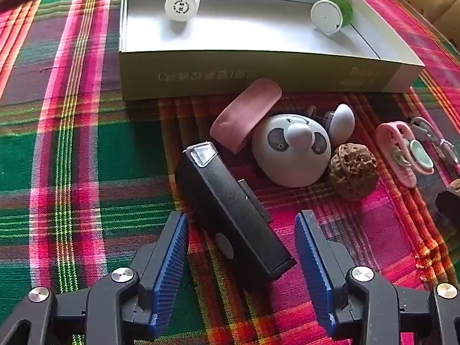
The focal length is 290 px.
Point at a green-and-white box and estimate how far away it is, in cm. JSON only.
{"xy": [268, 72], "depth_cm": 17.8}
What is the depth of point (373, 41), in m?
0.267
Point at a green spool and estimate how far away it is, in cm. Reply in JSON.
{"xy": [330, 14], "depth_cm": 25.0}
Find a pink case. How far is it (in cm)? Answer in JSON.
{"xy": [245, 116], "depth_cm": 15.0}
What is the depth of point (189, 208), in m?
0.137
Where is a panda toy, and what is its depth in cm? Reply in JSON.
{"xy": [295, 148], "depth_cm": 14.9}
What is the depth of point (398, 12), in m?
0.396
